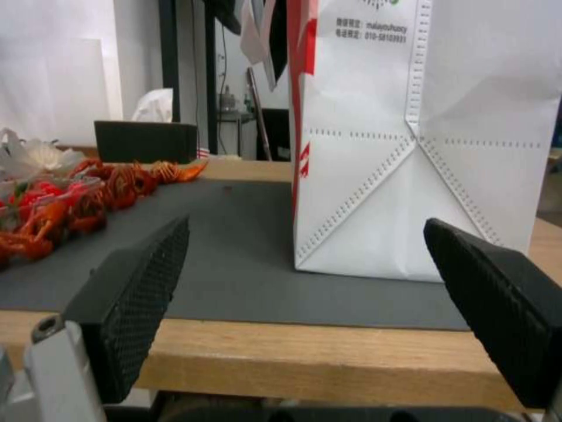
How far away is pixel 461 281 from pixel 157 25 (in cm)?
108.7

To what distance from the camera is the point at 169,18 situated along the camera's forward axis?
88.6cm

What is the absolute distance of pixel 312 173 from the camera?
23.8 centimetres

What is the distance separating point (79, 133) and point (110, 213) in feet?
1.827

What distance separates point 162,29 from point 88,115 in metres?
0.307

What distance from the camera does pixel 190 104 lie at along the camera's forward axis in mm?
1071

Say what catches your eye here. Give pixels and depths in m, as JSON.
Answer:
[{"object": "grey mat", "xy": [235, 252], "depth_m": 0.294}]

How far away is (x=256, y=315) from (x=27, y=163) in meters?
0.431

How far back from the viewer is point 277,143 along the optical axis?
2.915 m

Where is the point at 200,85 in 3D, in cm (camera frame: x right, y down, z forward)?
(-32.1, -37.8, 114.1)

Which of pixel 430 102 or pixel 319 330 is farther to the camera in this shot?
pixel 430 102

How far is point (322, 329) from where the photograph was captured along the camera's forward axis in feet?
0.633

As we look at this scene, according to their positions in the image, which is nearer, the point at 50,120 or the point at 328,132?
the point at 328,132

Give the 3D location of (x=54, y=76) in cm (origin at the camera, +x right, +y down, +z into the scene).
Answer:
(-60.9, -27.1, 75.4)

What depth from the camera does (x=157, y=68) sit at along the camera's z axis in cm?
95.6

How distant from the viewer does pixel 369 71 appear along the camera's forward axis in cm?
22.2

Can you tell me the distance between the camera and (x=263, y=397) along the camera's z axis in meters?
0.171

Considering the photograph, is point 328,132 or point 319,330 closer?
point 319,330
